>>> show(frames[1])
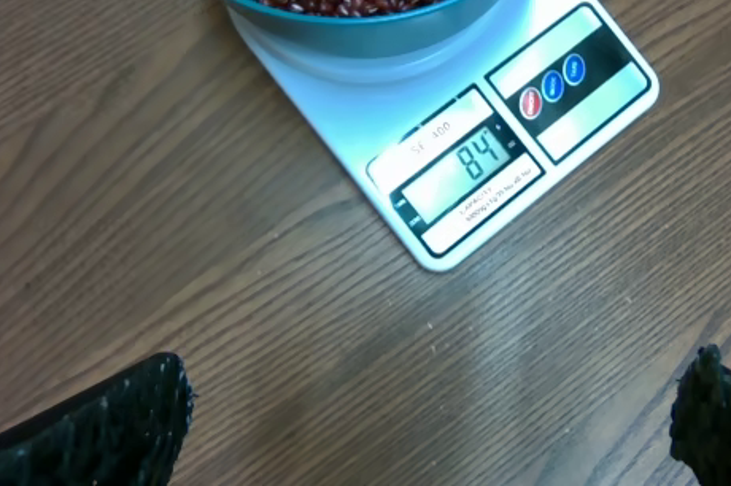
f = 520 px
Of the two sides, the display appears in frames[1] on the right.
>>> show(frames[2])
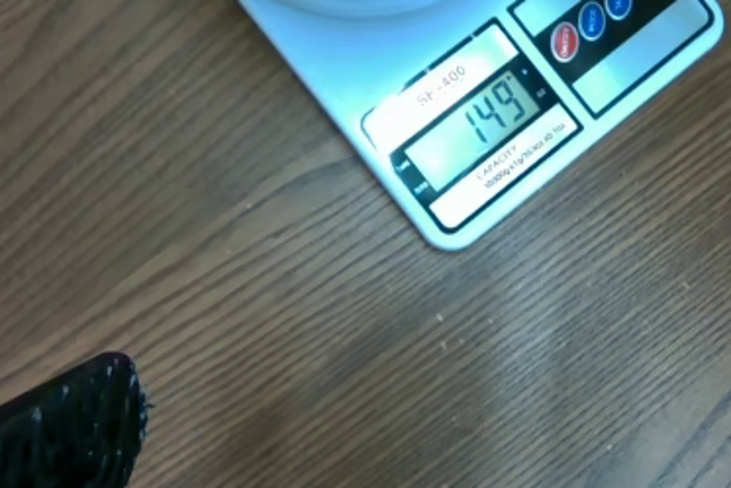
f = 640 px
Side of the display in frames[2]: right.
